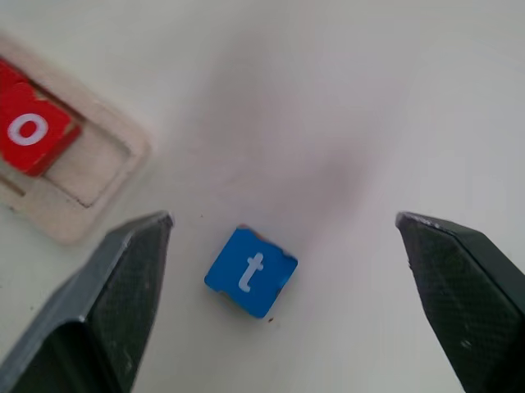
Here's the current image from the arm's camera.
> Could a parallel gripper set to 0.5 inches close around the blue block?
no
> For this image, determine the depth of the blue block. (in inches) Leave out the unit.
5.5
